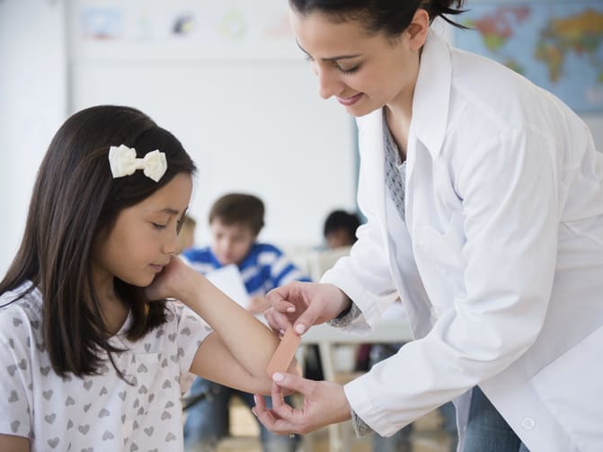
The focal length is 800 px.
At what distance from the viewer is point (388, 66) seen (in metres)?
1.16

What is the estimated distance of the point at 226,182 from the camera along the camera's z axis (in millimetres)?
5389

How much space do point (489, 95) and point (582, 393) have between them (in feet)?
1.45

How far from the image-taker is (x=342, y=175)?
17.7 feet

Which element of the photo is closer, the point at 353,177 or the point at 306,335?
the point at 306,335

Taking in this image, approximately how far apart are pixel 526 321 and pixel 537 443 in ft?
0.61

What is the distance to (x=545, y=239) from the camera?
1.08m

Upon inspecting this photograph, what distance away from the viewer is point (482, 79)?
3.84 ft

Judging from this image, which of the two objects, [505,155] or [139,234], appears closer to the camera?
[505,155]

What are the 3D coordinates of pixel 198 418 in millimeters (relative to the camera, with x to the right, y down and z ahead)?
(-356, 662, 2742)

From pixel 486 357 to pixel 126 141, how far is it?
0.66 m

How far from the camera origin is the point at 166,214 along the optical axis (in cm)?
130

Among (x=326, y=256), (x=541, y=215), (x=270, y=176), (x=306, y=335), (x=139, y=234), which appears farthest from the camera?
(x=270, y=176)

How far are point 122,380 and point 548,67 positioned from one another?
16.3ft

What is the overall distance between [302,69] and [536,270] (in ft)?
14.7

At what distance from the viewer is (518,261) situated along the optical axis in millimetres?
1074

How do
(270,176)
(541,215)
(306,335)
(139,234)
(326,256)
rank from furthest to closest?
(270,176) > (326,256) > (306,335) > (139,234) > (541,215)

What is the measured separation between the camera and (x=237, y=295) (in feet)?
8.84

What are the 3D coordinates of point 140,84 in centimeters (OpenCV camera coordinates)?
(-109, -96, 538)

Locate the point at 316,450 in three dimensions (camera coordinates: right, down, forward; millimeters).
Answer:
(73, 1070, 3789)

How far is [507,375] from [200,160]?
14.3 ft

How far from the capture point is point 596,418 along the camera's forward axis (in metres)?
1.12

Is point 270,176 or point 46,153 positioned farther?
point 270,176
